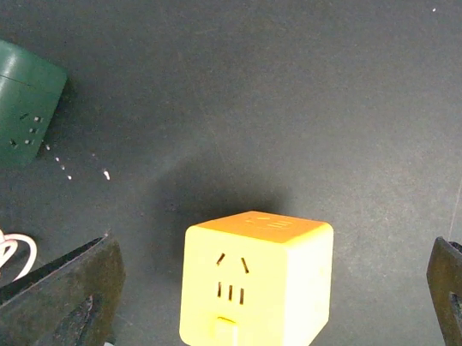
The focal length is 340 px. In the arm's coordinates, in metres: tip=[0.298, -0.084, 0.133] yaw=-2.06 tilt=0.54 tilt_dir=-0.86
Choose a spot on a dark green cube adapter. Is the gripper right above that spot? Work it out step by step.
Dark green cube adapter: at (32, 84)
Where the gripper would land: (236, 204)
Error right in the image ~ -0.100 m
Error up in the image ~ 0.063 m
Image right, in the arm's axes = (cos(yaw), sin(yaw)) = (cos(-2.06), sin(-2.06)) = (-0.470, -0.883)
Image up, in the arm's axes = (-sin(yaw), cos(yaw)) = (0.883, -0.470)
Move = error right * image right + error up * image up = -0.100 * (-0.470, -0.883) + 0.063 * (0.883, -0.470) = (0.103, 0.059) m
Target = tip + move = (0.298, -0.084) + (0.103, 0.059) = (0.401, -0.025) m
Length of the move = sqrt(0.103**2 + 0.059**2) = 0.119 m
Lined up (within 0.02 m)? 0.119 >= 0.02, so no
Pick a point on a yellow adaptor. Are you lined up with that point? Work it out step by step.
Yellow adaptor: at (257, 273)
Where the gripper would land: (236, 204)
Error right in the image ~ 0.003 m
Error up in the image ~ -0.022 m
Image right, in the arm's axes = (cos(yaw), sin(yaw)) = (cos(-2.06), sin(-2.06)) = (-0.470, -0.883)
Image up, in the arm's axes = (-sin(yaw), cos(yaw)) = (0.883, -0.470)
Move = error right * image right + error up * image up = 0.003 * (-0.470, -0.883) + (-0.022) * (0.883, -0.470) = (-0.021, 0.008) m
Target = tip + move = (0.298, -0.084) + (-0.021, 0.008) = (0.277, -0.076) m
Length of the move = sqrt((-0.021)**2 + 0.008**2) = 0.022 m
Lined up (within 0.02 m)? 0.022 >= 0.02, so no
